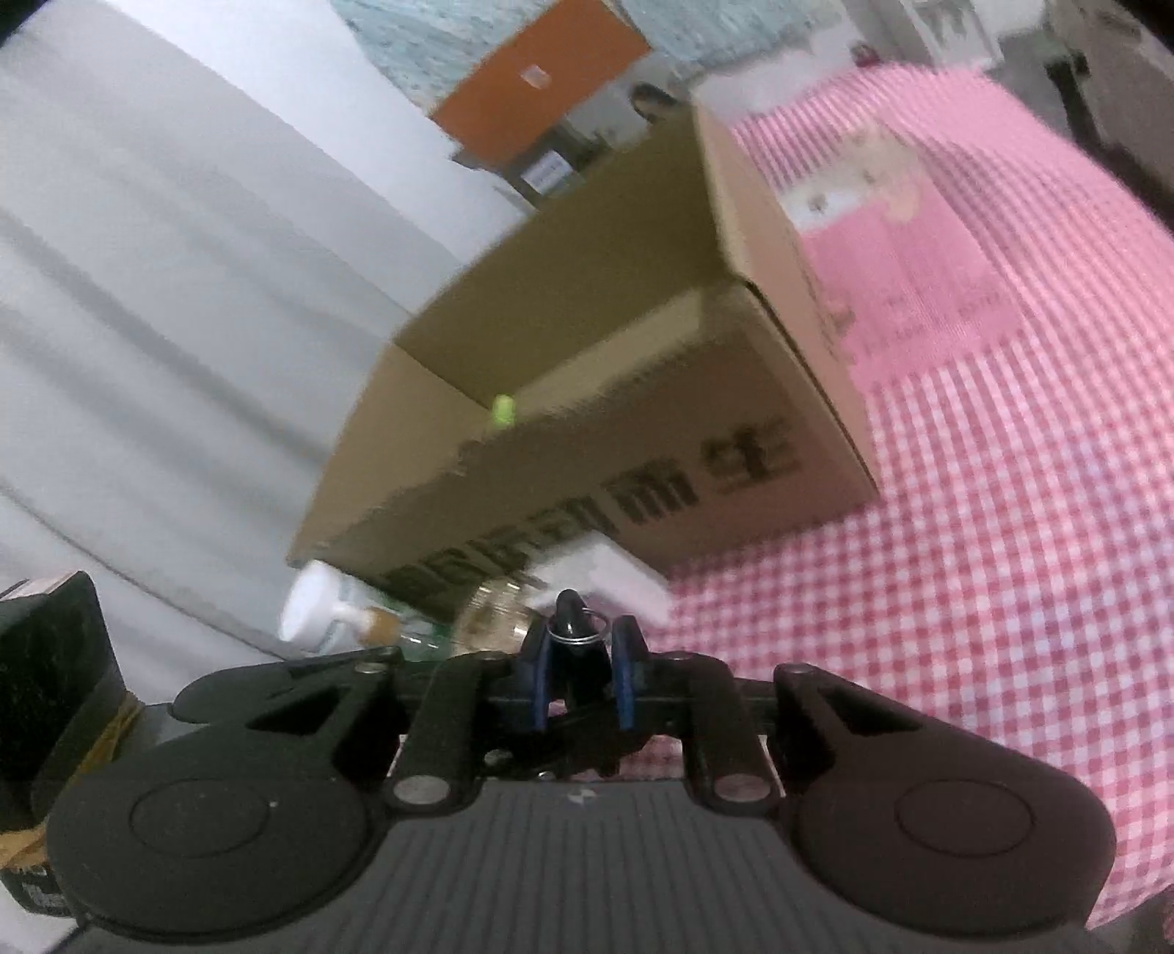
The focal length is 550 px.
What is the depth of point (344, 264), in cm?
130.1
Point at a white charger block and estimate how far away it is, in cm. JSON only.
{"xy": [609, 577], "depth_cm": 21.9}
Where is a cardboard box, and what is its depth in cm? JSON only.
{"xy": [654, 326], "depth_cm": 35.6}
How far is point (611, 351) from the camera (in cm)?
37.7
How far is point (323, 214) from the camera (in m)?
1.20
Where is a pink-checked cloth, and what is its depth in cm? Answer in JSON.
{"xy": [1000, 594], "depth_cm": 14.2}
